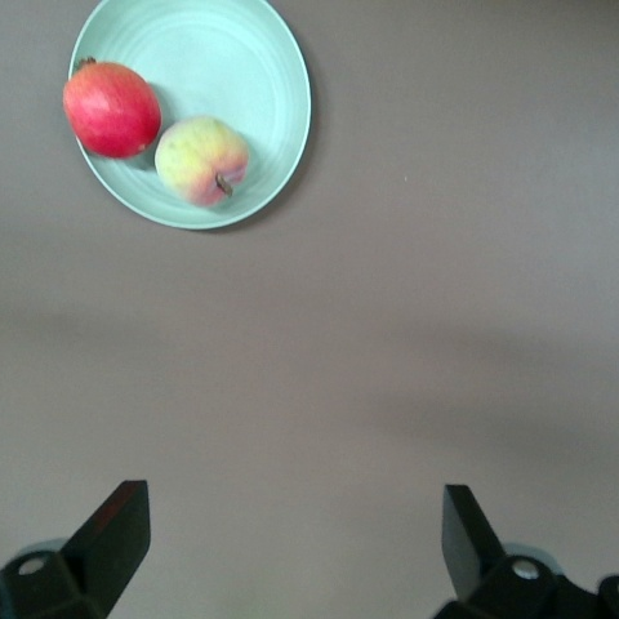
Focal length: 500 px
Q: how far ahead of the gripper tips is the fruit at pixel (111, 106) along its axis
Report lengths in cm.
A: 28.5
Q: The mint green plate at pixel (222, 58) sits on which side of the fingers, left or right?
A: left
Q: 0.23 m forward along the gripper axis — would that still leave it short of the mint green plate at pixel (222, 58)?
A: Yes.
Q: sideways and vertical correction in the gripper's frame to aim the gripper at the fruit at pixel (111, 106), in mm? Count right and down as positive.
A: -176, -203
